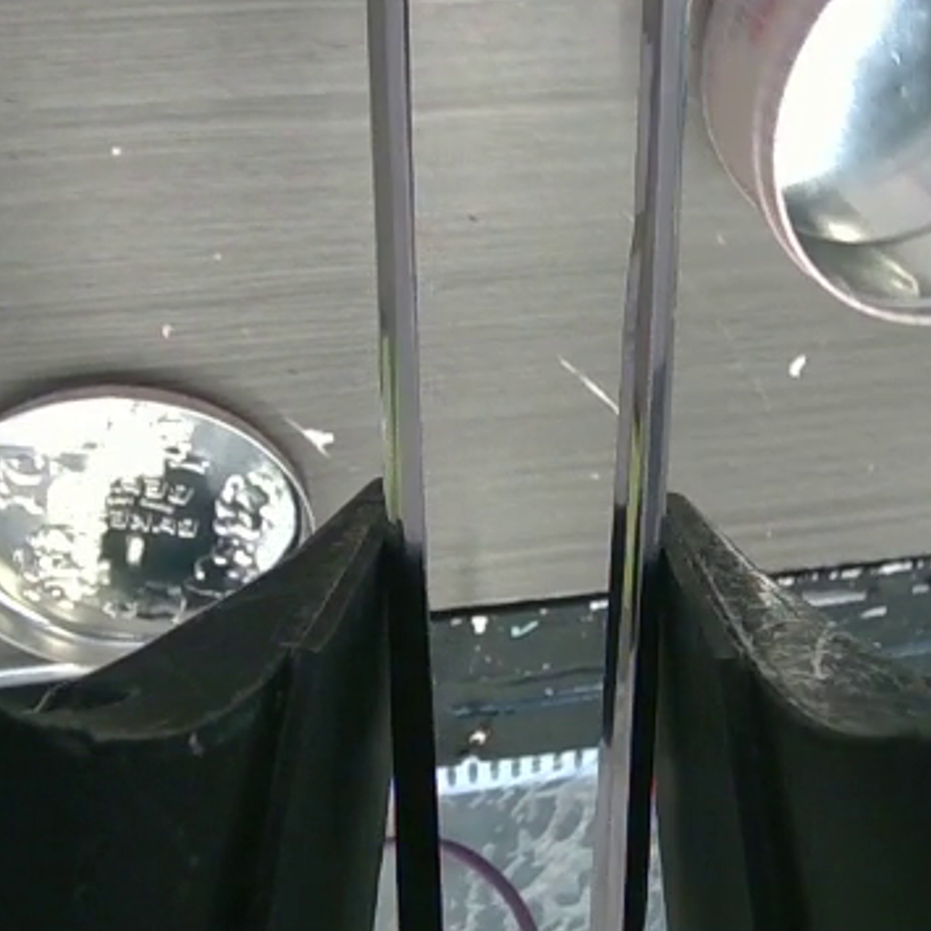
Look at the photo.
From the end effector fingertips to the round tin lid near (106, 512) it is 29.1 cm.
